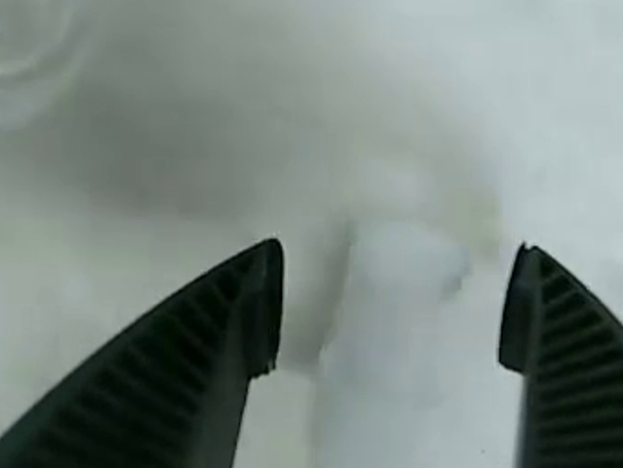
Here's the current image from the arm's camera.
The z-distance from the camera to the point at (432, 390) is 150 millimetres.
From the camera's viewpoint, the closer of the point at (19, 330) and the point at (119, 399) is the point at (119, 399).
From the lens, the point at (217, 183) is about 129 millimetres away.
